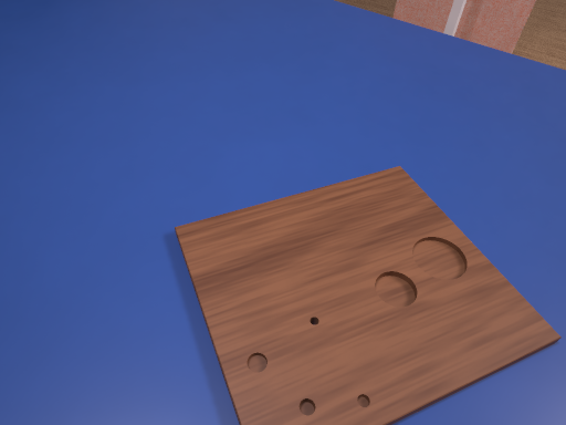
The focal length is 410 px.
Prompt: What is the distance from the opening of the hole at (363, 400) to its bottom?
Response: 4 mm

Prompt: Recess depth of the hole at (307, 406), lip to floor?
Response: 5 mm

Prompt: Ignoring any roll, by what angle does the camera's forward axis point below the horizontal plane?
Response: 46 deg

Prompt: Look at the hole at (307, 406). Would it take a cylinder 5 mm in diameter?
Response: yes

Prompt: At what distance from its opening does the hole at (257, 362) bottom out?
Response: 4 mm

